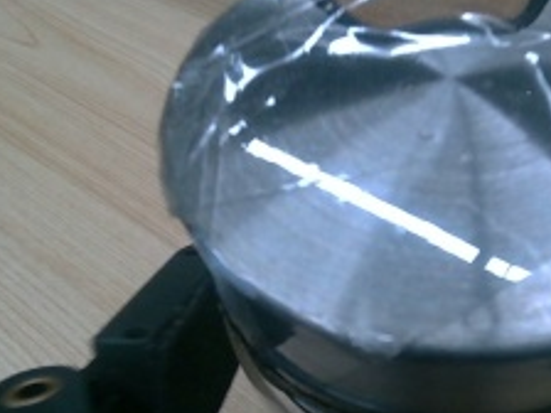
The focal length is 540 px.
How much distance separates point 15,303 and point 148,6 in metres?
0.15

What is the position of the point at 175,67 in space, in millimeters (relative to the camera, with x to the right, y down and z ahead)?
(-39, -57, 233)

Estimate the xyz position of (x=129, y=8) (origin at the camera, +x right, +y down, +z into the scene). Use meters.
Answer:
(-0.065, -0.091, 0.264)

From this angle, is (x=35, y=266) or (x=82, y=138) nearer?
(x=35, y=266)

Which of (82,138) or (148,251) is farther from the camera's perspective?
(82,138)

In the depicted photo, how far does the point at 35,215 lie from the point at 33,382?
0.14 m

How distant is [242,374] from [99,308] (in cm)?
5.3

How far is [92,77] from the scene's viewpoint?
236mm

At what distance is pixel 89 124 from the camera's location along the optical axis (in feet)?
0.71

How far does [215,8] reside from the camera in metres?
0.26

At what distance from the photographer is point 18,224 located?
0.19m

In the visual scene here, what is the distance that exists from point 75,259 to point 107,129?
0.06 meters

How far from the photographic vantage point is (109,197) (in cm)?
19.2

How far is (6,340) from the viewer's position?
0.16 m

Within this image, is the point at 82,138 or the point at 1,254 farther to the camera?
the point at 82,138

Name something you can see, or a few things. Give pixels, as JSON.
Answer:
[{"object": "shiny metal lid", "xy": [458, 156]}]

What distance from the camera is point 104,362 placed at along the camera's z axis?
7.0 centimetres

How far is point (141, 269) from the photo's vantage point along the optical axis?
0.565 feet
